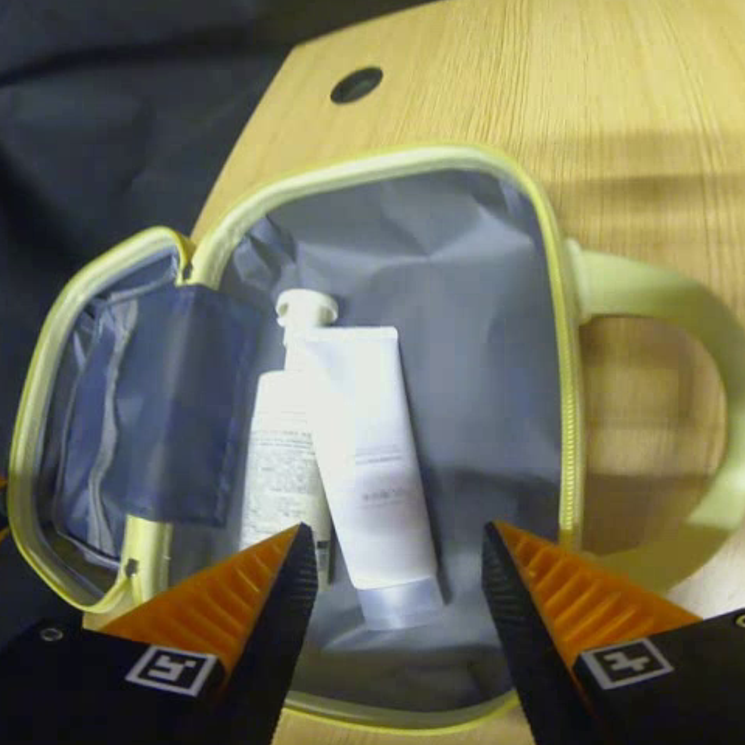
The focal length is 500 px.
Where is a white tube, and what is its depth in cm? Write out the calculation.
Position in the image: (342, 357)
Opposite edges: (325, 483), (419, 467)
Span in the image = sqrt((419 - 325)^2 + (483 - 467)^2) = 95 px
Actual span ≈ 4.4 cm
Depth = focal length * actual span / span in the image = 500 * 4.4 / 95 = 23.2 cm
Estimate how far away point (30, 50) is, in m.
0.404
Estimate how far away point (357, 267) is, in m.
0.310
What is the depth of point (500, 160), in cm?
21.2
